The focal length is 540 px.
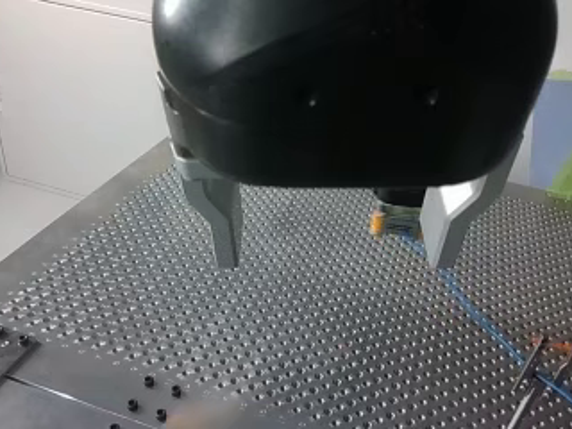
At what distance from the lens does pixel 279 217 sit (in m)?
0.831

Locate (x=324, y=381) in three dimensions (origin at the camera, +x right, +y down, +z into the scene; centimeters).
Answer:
(4.1, 17.6, 56.7)

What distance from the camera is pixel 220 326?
61.9 centimetres

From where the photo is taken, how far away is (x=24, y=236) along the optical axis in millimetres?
1902

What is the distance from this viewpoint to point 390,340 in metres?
0.631

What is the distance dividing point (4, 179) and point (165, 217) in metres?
1.683

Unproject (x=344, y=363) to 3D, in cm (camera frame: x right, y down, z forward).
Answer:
(6.4, 16.4, 59.2)

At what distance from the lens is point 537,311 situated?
2.312 feet

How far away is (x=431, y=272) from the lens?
2.464 ft

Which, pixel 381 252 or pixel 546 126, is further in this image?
pixel 546 126

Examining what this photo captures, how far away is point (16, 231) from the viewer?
191.7cm

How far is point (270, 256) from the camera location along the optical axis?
0.743 m

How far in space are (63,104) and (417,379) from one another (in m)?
1.670

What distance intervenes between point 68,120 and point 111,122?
17.0 cm

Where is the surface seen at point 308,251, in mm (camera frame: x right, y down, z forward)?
(32, 52, 764)

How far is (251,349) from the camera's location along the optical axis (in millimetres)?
594

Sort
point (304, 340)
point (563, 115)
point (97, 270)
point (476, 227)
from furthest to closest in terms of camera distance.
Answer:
point (563, 115), point (476, 227), point (97, 270), point (304, 340)

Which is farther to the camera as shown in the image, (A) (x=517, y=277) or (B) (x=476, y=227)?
(B) (x=476, y=227)

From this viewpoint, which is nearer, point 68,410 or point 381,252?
point 68,410

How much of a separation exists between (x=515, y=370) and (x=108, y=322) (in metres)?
0.463

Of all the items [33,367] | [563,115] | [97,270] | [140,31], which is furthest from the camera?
[140,31]

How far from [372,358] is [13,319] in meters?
0.396

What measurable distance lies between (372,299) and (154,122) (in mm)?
1309
